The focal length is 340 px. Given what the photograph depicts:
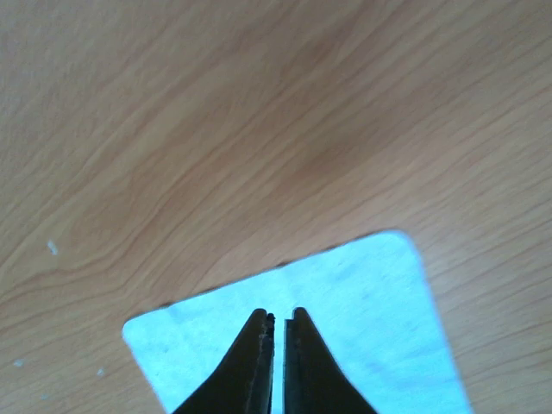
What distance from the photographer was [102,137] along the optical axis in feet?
0.465

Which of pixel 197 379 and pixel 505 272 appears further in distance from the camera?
pixel 197 379

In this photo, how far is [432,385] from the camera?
148 mm

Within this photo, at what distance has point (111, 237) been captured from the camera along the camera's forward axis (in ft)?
0.502

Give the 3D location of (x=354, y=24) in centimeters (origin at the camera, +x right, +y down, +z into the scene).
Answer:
(2.8, -6.4, 11.9)

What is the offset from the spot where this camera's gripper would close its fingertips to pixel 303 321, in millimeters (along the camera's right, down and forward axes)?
(5, -5, -15)

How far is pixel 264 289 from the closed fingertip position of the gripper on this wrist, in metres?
0.053

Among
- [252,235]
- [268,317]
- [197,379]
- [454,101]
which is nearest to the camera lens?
[268,317]

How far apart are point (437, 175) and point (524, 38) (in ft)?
0.172

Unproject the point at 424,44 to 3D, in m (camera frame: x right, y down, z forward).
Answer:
(0.052, -0.056, 0.117)

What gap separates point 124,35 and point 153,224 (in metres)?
0.077

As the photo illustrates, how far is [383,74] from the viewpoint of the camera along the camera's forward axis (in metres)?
0.121

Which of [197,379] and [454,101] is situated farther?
[197,379]

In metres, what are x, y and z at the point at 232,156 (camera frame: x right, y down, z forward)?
(-0.017, -0.020, 0.136)

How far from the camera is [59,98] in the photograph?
140 mm

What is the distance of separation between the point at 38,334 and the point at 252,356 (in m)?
0.165

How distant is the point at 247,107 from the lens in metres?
0.131

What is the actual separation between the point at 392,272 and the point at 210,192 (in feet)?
0.269

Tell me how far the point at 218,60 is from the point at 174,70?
0.018 meters

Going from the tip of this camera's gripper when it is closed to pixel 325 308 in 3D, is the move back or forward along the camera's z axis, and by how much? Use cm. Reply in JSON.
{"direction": "forward", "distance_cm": 5.1}

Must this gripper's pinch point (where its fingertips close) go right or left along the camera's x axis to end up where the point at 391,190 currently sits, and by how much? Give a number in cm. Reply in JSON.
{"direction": "right", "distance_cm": 4.3}

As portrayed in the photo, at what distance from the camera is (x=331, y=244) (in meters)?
0.139

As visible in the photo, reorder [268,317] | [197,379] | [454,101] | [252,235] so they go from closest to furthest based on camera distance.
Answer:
1. [268,317]
2. [454,101]
3. [252,235]
4. [197,379]

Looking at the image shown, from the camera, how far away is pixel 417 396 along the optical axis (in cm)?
15.0

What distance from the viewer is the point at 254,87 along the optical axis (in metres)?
0.128

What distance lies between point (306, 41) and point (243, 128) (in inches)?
1.55
